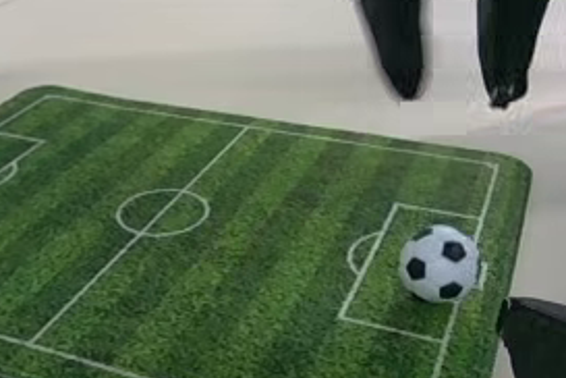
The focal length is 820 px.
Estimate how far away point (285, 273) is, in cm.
25.5
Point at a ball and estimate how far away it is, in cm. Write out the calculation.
Location: (440, 262)
Opposite edges: (399, 263), (479, 263)
Span in pixels = 479 - 399 = 80 px
Physical span ≈ 2.3 cm
Distance = focal length × physical span / span in pixels = 820 × 2.3 / 80 = 23.6 cm
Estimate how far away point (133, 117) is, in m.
0.371
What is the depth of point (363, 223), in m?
0.279
